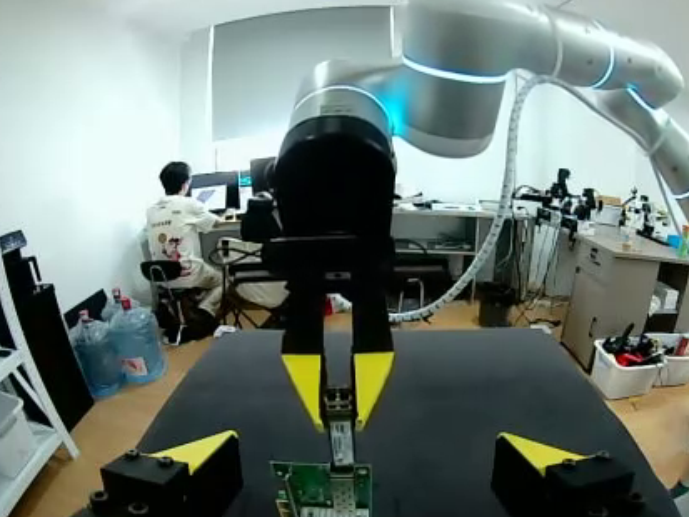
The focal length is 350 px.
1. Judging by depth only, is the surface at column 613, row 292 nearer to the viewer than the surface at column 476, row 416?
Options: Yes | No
No
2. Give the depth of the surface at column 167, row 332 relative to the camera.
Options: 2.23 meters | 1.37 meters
2.23 meters
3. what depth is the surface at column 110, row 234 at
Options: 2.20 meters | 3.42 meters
2.20 meters
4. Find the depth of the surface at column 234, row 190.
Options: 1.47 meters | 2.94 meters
2.94 meters
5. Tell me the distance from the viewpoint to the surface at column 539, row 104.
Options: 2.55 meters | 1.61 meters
2.55 meters
